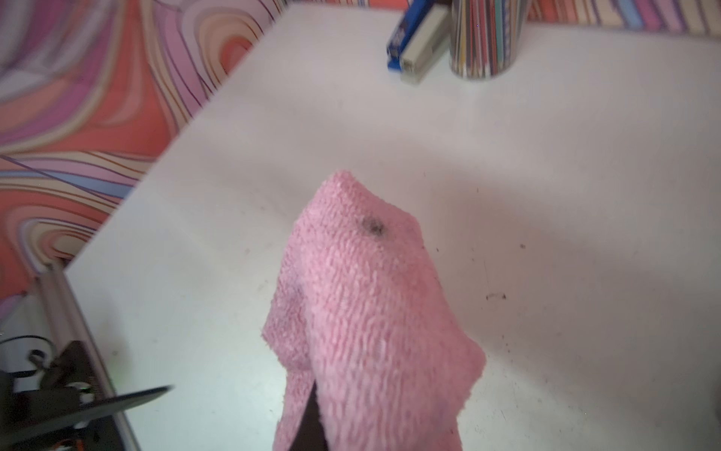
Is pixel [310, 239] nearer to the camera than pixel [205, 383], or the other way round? Pixel [310, 239], by the look of it.
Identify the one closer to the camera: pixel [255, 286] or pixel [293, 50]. pixel [255, 286]
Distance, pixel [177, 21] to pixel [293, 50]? It's about 22.5 centimetres.
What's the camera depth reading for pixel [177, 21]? 49.4 centimetres or so.
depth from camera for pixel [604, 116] About 27.8 centimetres from the camera.
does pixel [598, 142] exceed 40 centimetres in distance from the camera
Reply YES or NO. NO
